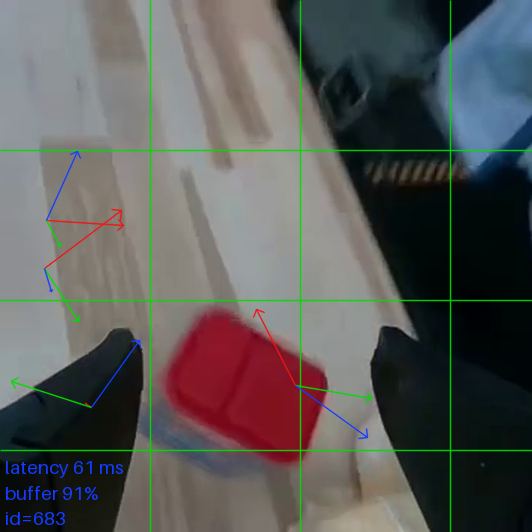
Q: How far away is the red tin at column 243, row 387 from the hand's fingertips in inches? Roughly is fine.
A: 4 inches
